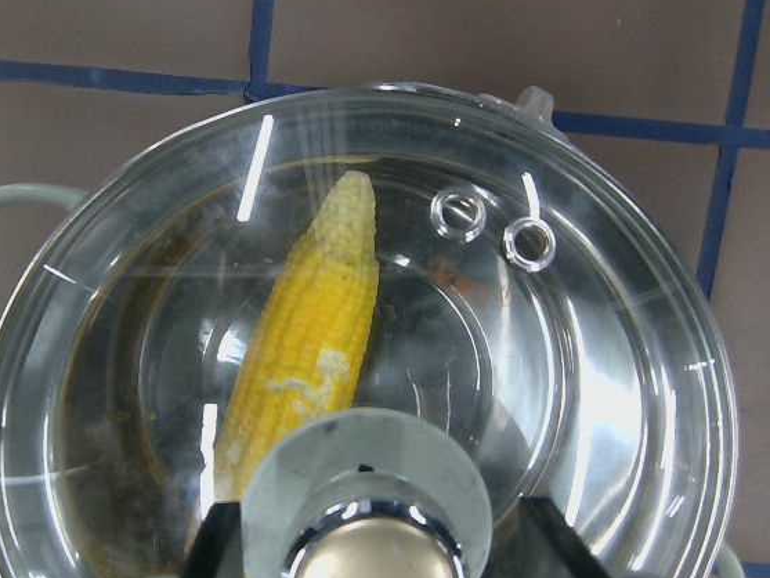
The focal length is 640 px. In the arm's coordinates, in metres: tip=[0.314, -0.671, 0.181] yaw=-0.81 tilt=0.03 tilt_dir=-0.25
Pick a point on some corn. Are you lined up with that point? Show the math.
Corn: pixel (302, 365)
Going straight down, the gripper lands at: (377, 527)
Offset right in the picture: about -0.020 m
Offset up in the picture: about 0.024 m
Picture right, in the arm's axes = (cos(yaw), sin(yaw)) = (cos(-0.81), sin(-0.81)) = (0.689, -0.724)
Picture up, in the arm's axes = (-sin(yaw), cos(yaw)) = (0.724, 0.689)
Move = offset right * picture right + offset up * picture up = -0.020 * (0.689, -0.724) + 0.024 * (0.724, 0.689) = (0.004, 0.031) m
Target = tip + move = (0.314, -0.671) + (0.004, 0.031) = (0.318, -0.640) m
Distance to move = sqrt(0.004^2 + 0.031^2) = 0.031 m
Lined up (within 0.02 m)? 0.031 >= 0.02, so no
